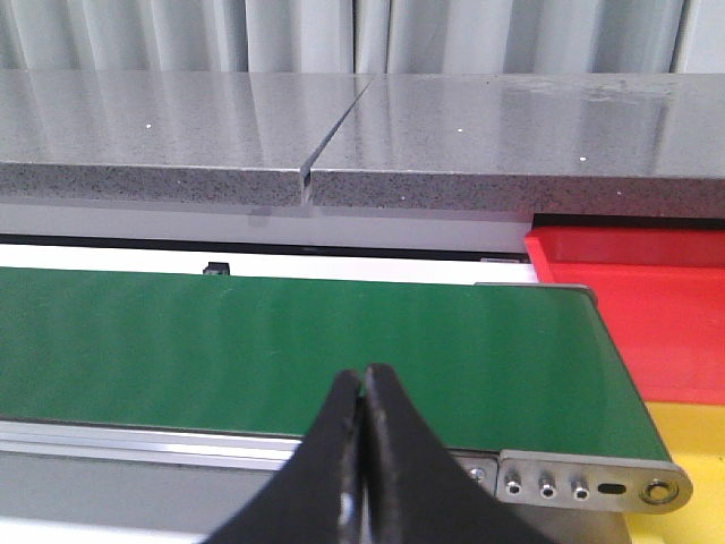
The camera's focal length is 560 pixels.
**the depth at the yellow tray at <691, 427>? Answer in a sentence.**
The distance from the camera to the yellow tray at <691, 427> comes out to 32.9 cm.

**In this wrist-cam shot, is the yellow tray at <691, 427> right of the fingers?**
yes

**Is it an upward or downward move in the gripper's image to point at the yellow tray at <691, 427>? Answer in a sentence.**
In the wrist camera image, pointing straight at the yellow tray at <691, 427> requires the gripper to move down.

